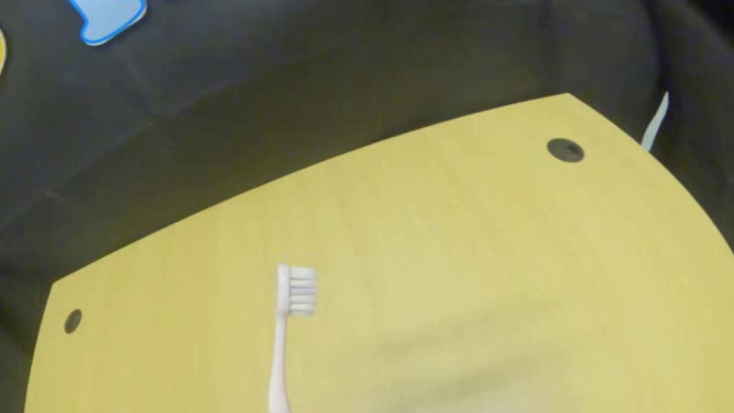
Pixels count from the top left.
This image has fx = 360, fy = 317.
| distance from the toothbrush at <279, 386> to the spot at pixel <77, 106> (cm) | 56.9 |
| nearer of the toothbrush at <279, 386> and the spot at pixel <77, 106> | toothbrush at <279, 386> |
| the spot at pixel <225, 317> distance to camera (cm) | 39.6 |
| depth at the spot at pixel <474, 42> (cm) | 49.9 |
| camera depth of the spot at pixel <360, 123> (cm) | 57.0 |
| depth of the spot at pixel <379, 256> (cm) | 41.6 |
